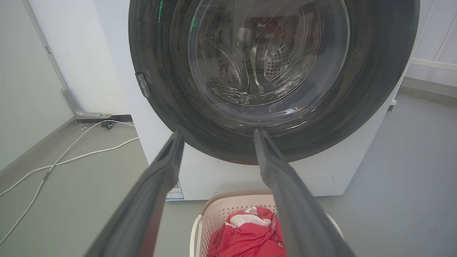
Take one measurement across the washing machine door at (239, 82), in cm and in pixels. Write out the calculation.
Real size ≈ 48.2 cm
Opposite edges: (137, 82), (396, 82)
Size in the image = 396 − 137 = 259 px
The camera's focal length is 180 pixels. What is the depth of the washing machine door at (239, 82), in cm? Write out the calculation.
Distance from the camera = focal length × real size / size in the image = 180 × 48.2 / 259 = 33.5 cm
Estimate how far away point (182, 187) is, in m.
0.539
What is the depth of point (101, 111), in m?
1.059
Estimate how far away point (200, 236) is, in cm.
37.8
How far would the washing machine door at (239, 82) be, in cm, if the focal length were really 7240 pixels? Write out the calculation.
Distance from the camera = focal length × real size / size in the image = 7240 × 48.2 / 259 = 1347.4 cm
